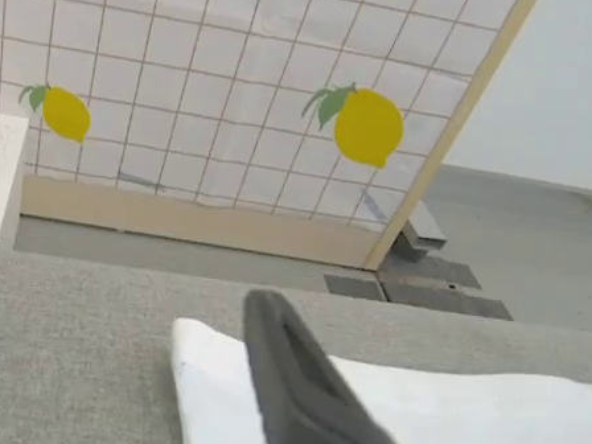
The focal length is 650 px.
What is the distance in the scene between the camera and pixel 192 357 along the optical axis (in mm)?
211

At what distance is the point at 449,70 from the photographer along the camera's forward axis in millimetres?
769

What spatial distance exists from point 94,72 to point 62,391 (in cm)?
55.3

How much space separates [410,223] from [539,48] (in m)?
0.292

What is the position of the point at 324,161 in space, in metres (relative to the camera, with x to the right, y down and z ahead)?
(0.028, -0.071, 0.811)

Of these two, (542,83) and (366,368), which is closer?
(366,368)

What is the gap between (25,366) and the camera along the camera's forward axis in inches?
7.54

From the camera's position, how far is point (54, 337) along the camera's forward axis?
8.15 inches

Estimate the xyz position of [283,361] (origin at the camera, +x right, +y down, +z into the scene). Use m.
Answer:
(-0.002, 0.021, 0.102)

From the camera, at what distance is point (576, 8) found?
97.2 centimetres

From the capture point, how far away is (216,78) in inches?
28.23

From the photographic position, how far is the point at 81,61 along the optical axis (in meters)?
0.668

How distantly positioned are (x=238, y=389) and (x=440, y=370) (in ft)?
0.291

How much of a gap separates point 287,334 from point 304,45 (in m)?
0.638

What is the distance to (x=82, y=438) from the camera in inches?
7.04

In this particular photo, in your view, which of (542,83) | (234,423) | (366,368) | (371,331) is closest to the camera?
(234,423)

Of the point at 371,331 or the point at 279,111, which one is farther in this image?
the point at 279,111

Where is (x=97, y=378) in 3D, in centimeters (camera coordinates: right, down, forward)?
(-6.2, 5.0, 19.9)

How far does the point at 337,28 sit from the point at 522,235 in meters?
0.563

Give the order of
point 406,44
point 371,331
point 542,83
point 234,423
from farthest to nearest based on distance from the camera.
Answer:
point 542,83, point 406,44, point 371,331, point 234,423

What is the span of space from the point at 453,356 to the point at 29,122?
57.5 cm

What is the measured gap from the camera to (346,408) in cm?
9.4
